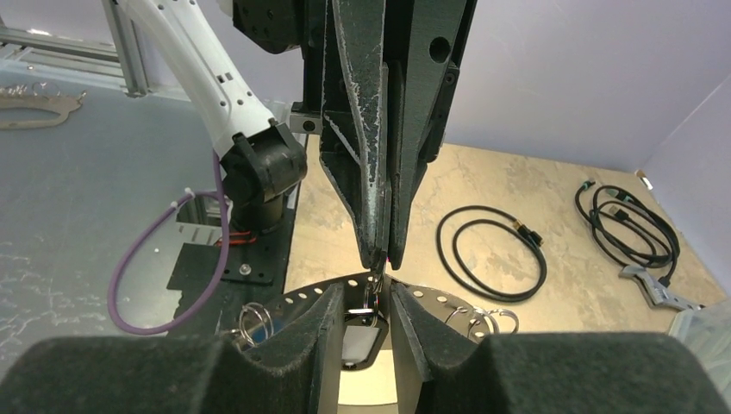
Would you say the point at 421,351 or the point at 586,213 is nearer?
the point at 421,351

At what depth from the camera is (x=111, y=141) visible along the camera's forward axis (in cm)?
55.4

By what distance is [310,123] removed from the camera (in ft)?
0.616

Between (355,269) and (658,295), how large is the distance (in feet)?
1.516

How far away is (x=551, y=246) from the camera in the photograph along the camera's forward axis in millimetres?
603

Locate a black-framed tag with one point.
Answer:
(364, 342)

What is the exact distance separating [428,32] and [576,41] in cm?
63.9

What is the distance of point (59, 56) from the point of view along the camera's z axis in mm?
666

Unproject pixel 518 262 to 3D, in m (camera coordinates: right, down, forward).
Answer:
(0.221, 0.077, 0.565)

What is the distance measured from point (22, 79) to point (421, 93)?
76.5 centimetres

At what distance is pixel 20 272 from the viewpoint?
400 mm

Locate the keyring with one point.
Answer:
[245,325]

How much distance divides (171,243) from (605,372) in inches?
19.93

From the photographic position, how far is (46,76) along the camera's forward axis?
2.035ft

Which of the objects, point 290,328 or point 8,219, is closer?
point 290,328

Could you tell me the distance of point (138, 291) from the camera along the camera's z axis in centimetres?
41.3

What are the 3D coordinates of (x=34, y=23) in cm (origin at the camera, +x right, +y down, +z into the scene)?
(-60.5, -33.6, 66.3)

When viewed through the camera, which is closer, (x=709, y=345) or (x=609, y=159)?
(x=709, y=345)

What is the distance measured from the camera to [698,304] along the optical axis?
57.0 cm
